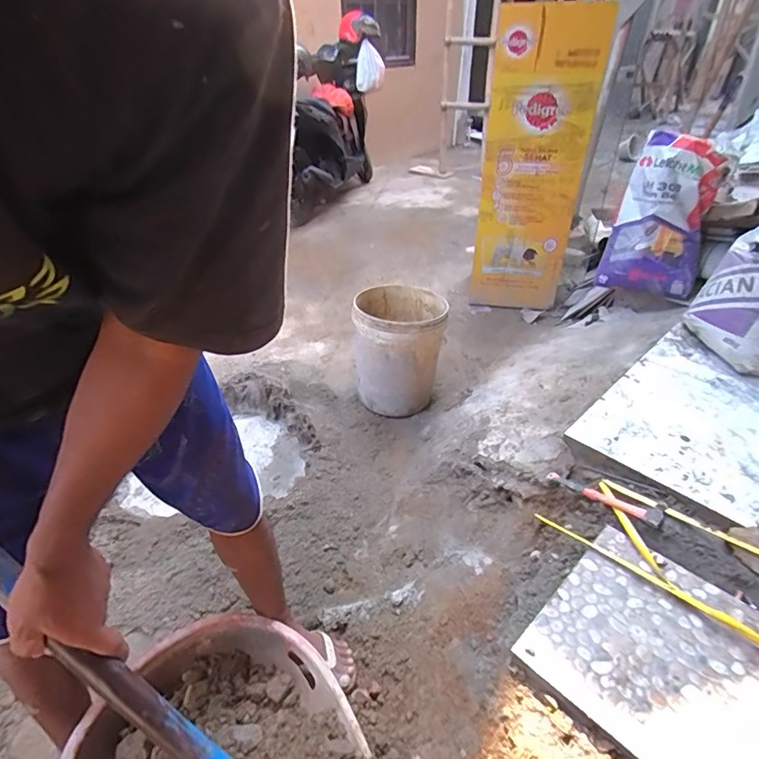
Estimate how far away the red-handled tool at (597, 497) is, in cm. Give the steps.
Edges: (547, 479), (663, 520)
Actual size parallel to the image plane ≈ 29.5 cm
Apparent size = √((663 − 547)² + (520 − 479)²) = 123 px
Focal length ≈ 470 px
Distance from the camera = focal length × actual size ÷ apparent size = 470 × 29.5 ÷ 123 = 112.7 cm
